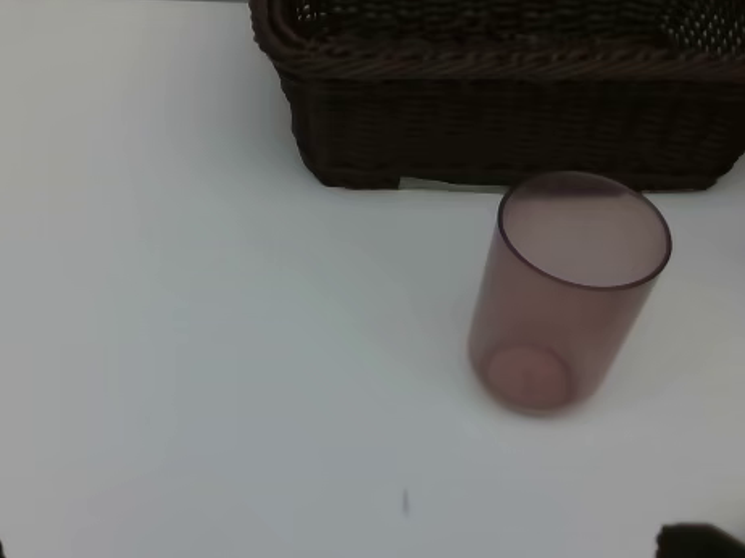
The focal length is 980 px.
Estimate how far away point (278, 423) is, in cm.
43.6
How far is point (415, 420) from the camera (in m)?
0.441
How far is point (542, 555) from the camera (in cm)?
40.1
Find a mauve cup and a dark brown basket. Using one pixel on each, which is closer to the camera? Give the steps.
Mauve cup: pixel (568, 292), depth ≈ 37.6 cm
Dark brown basket: pixel (503, 60), depth ≈ 45.7 cm
Depths: 37.6 < 45.7
Closer: mauve cup
